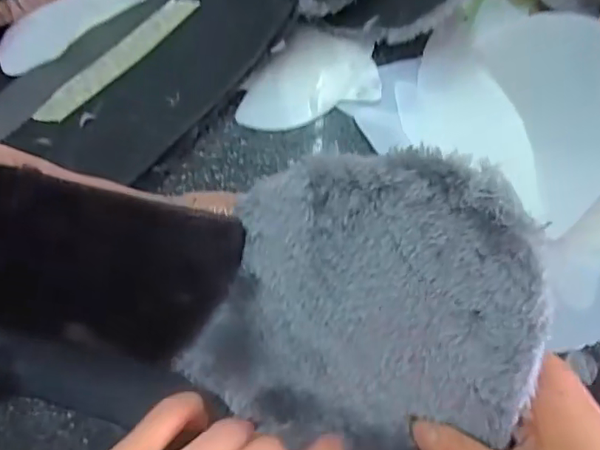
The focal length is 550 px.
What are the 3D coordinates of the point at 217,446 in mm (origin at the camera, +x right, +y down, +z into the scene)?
(-34, 91, 226)

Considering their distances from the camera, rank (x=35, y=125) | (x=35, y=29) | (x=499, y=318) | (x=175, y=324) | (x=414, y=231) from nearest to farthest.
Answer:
(x=499, y=318), (x=414, y=231), (x=175, y=324), (x=35, y=125), (x=35, y=29)

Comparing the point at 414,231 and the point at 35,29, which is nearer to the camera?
the point at 414,231

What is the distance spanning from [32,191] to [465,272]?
20.9 centimetres

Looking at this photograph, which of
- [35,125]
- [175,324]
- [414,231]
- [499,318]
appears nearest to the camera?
[499,318]

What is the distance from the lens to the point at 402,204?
9.89 inches

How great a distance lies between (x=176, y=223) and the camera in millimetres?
274

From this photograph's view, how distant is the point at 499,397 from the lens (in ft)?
0.753

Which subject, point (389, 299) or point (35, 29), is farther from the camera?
point (35, 29)

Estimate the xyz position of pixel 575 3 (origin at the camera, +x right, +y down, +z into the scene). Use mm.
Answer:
(189, -152, 377)

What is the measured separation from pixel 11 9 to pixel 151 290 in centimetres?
26.9

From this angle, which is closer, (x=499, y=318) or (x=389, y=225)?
(x=499, y=318)

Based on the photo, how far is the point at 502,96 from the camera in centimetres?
36.6

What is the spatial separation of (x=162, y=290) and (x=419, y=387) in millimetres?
134

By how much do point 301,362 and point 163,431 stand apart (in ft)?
0.259

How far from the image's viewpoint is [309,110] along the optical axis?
0.379 metres

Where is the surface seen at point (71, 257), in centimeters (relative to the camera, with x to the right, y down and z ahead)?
(-11.4, 1.6, 27.4)

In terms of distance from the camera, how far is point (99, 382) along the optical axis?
0.286 metres

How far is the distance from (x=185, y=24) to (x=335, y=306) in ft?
0.774

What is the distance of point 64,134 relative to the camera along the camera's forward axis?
1.153ft

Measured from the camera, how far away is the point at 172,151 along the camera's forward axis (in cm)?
35.7

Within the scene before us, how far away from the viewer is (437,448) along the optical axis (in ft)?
0.827

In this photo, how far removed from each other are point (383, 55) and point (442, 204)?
19.8 centimetres
